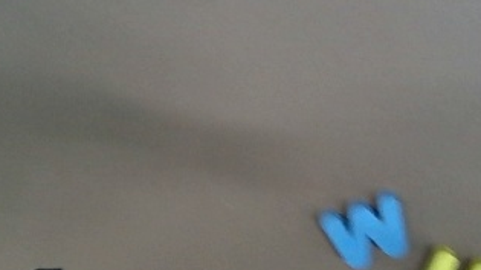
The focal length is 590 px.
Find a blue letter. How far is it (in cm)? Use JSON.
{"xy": [384, 229], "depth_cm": 29.1}
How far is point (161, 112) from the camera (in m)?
0.286
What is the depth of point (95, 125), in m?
0.290
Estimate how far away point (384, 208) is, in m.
0.289
